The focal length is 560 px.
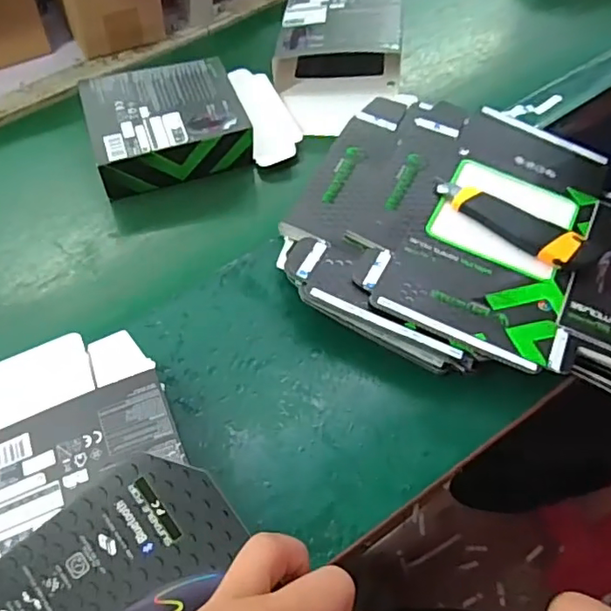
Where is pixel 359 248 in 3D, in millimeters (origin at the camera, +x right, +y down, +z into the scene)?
(47, -51, 567)

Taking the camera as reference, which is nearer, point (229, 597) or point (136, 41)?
point (229, 597)

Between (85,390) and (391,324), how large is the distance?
0.28 metres

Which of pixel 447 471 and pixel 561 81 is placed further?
pixel 561 81

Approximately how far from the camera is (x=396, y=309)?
0.53 m

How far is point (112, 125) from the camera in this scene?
0.67 m

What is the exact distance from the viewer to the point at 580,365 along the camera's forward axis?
0.54 meters

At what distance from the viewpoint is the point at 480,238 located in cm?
58.8

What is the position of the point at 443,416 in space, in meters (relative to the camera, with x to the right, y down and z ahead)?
(0.119, 0.102, 0.513)

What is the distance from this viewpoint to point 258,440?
0.49m

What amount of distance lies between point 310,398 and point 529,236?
264 mm

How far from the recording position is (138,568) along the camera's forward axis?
0.24 m

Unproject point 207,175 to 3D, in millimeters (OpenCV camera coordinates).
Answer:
(-127, -157, 717)

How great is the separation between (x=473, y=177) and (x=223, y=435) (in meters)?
0.38

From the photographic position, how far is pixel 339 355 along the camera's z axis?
1.811 ft

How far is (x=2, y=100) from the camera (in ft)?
2.60

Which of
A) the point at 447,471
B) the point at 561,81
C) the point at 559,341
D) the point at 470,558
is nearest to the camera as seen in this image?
the point at 447,471

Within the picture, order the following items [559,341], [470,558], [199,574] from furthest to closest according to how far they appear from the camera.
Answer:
[470,558] > [559,341] > [199,574]

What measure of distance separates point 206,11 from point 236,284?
1.673ft

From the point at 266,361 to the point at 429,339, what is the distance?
0.15 metres

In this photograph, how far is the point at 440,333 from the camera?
0.52 meters

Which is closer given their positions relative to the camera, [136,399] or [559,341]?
[136,399]

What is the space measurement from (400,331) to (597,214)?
25.8cm
